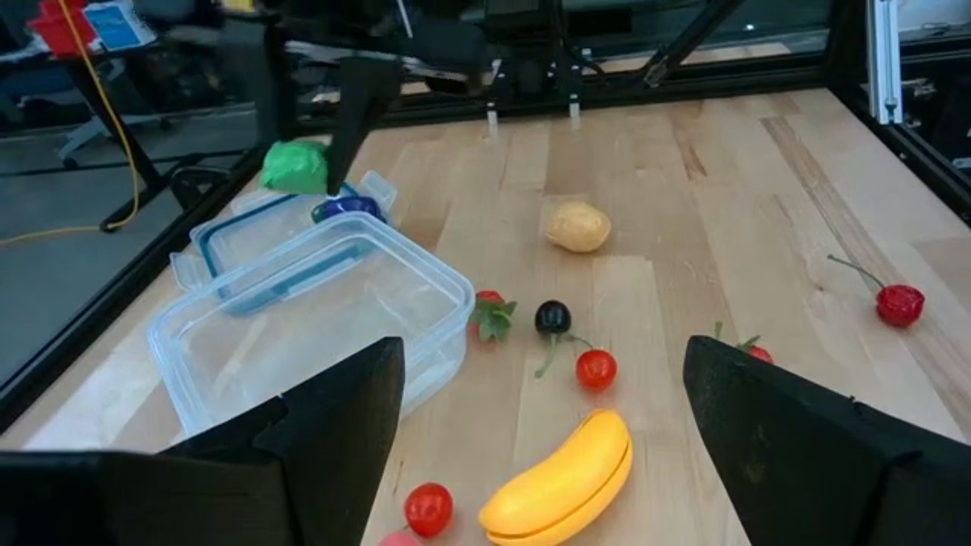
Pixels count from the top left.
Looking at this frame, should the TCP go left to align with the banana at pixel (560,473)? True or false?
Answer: false
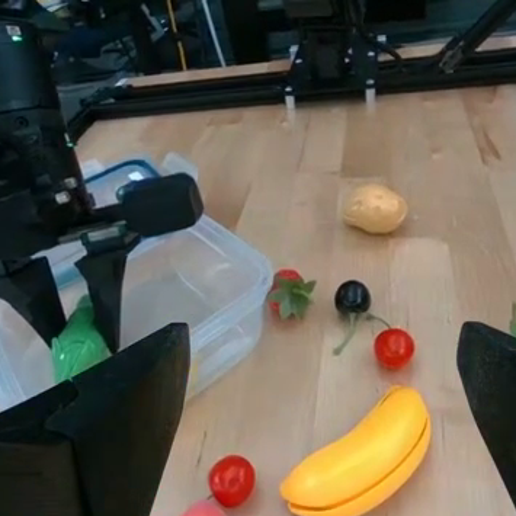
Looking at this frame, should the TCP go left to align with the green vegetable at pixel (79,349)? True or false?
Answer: true
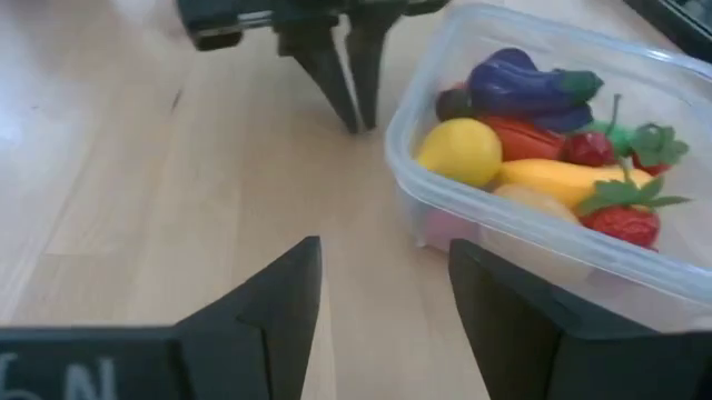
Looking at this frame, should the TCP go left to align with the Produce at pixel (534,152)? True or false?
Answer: false
